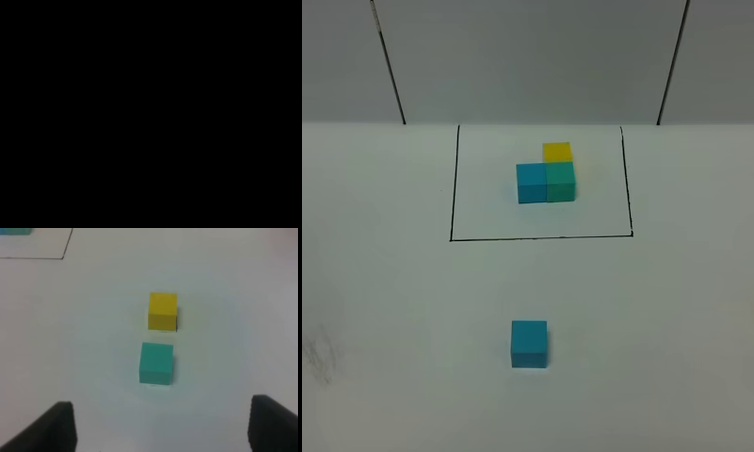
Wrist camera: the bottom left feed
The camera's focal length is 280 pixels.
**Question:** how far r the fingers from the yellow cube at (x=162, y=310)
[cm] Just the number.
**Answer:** 28.8

